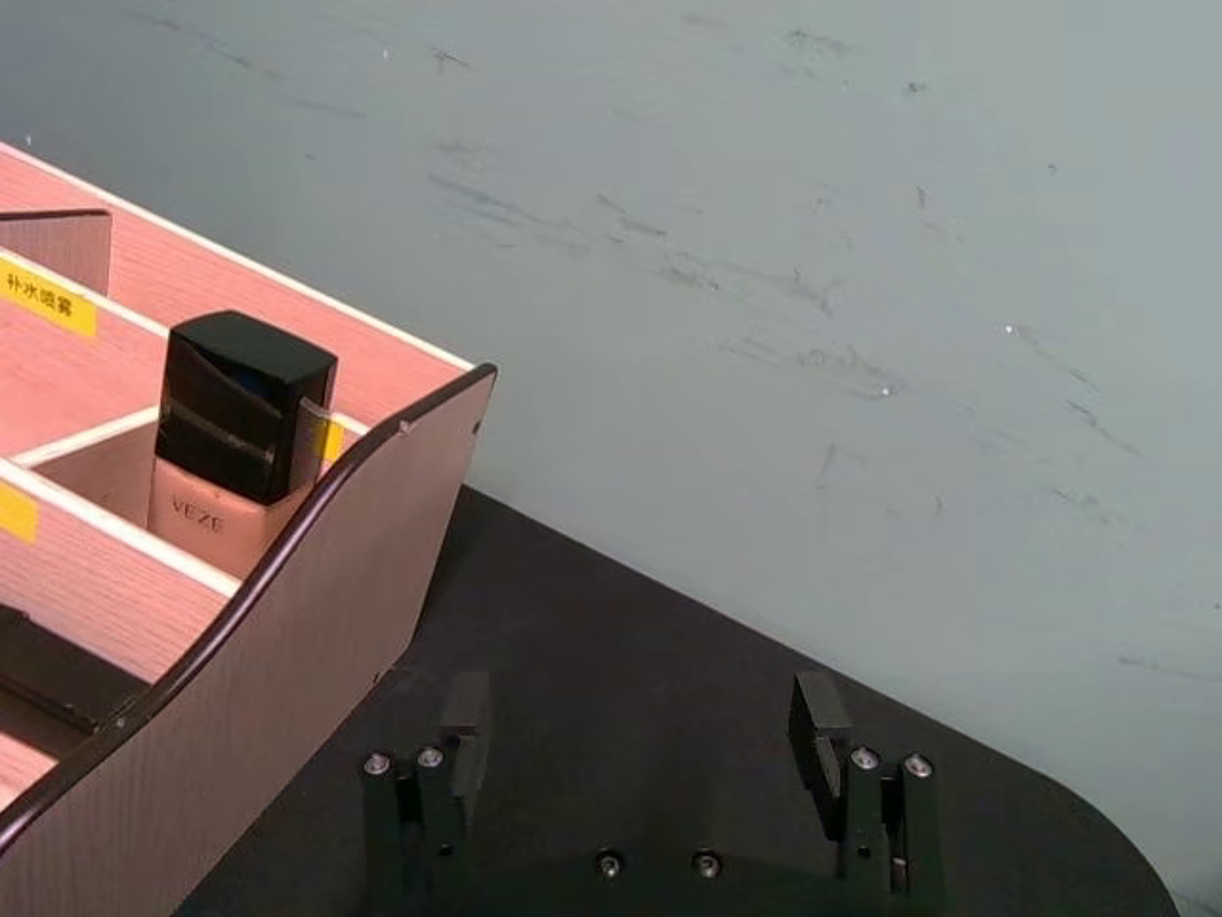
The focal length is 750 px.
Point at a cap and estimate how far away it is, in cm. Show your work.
Location: (243, 386)
Edge pixels: (229, 490), (257, 320)
Span in pixels = √((257 - 229)² + (490 - 320)²) = 172 px
Real span ≈ 4.8 cm
Distance from the camera = focal length × real span / span in pixels = 750 × 4.8 / 172 = 20.9 cm
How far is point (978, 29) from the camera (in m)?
0.321
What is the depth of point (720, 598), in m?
0.452
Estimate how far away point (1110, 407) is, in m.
0.357
